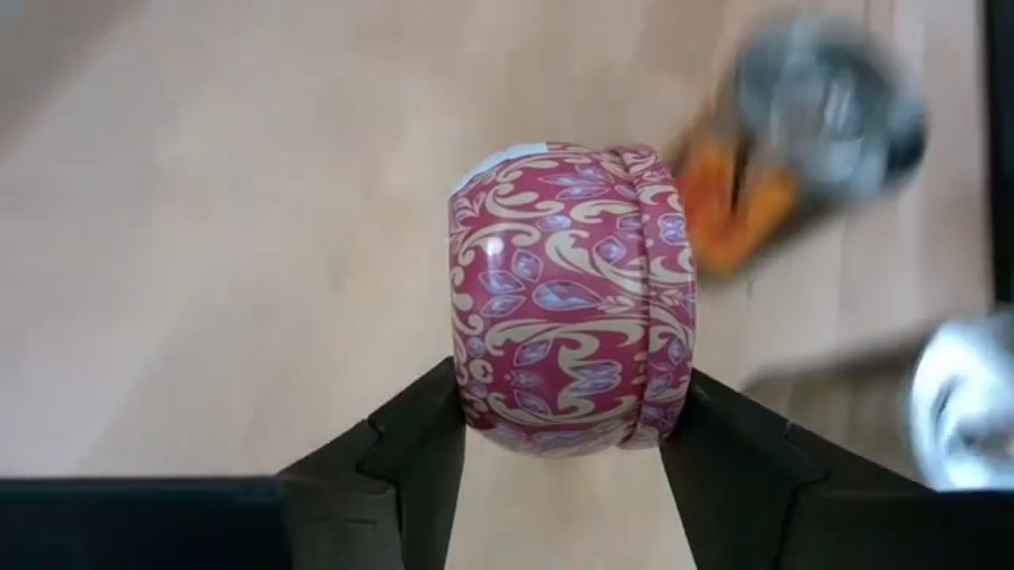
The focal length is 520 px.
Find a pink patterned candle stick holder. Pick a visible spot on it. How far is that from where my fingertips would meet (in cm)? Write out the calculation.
Where the fingertips would meet: at (559, 380), depth ≈ 11.0 cm
Pink patterned candle stick holder: at (566, 301), depth ≈ 8.0 cm
Forward = object depth - fingertip depth = 8.0 - 11.0 = -3.0 cm
Right of the fingertips ≈ -0.2 cm
Down from the fingertips ≈ -1.7 cm
Straight-line distance = √(forward² + right² + down²) = √((-3.0)² + (-0.2)² + (-1.7)²) = 3.5 cm
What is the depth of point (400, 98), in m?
0.253
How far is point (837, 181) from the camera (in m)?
0.174
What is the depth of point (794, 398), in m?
0.204
